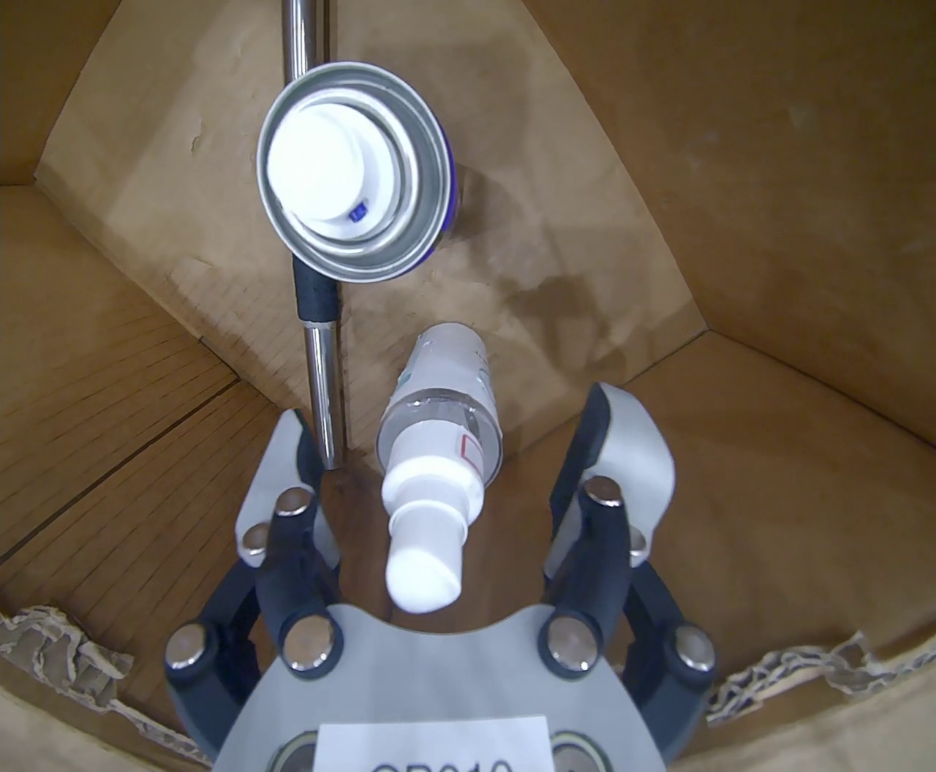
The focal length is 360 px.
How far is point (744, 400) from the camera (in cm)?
14.3
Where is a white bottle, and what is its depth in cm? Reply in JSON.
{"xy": [440, 449], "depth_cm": 9.0}
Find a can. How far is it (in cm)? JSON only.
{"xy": [349, 127], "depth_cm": 9.1}
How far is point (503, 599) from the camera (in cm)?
15.1
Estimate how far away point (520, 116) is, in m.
0.147
